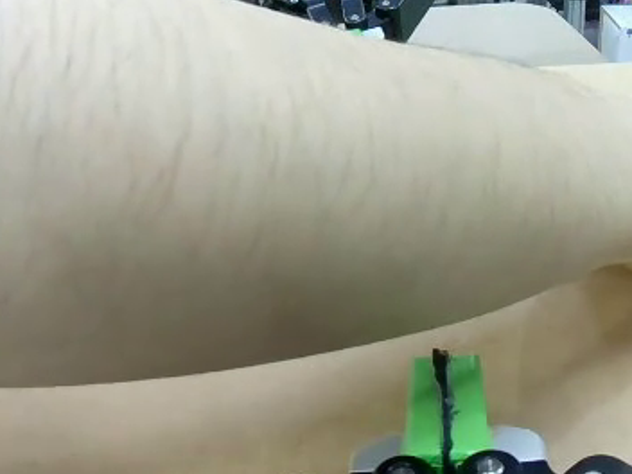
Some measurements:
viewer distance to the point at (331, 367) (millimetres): 182
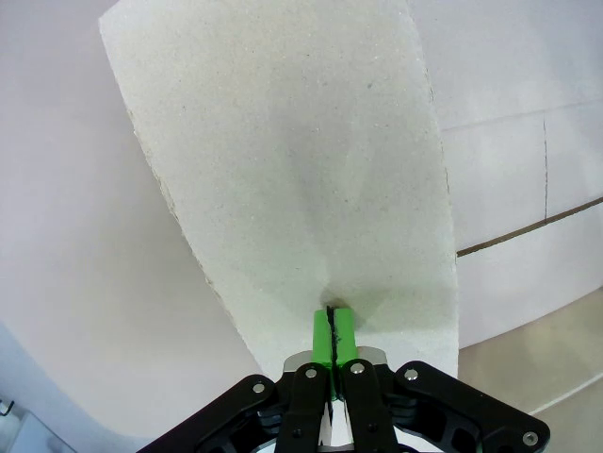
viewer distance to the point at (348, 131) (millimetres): 113
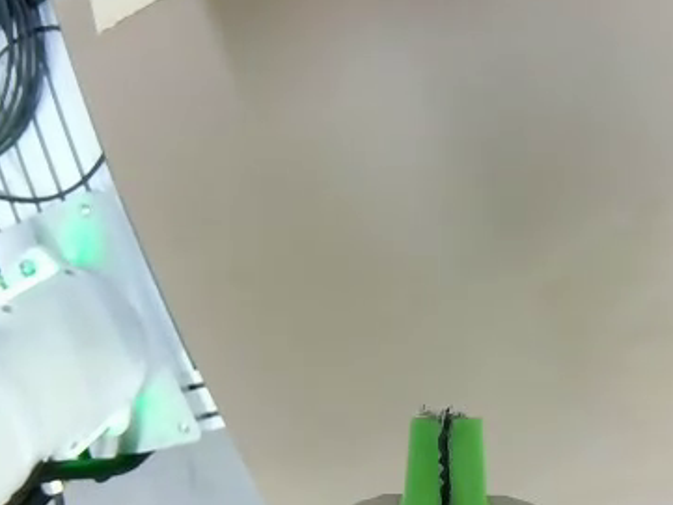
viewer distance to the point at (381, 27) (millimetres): 324
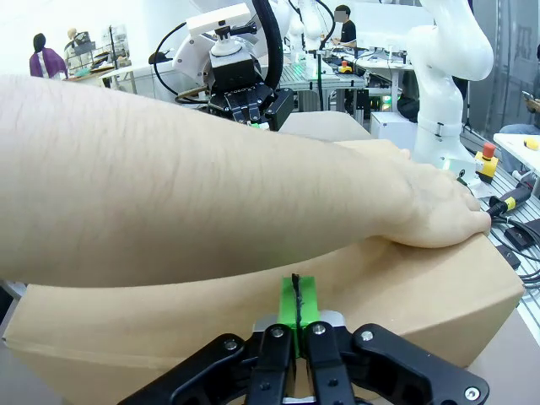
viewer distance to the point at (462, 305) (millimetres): 149
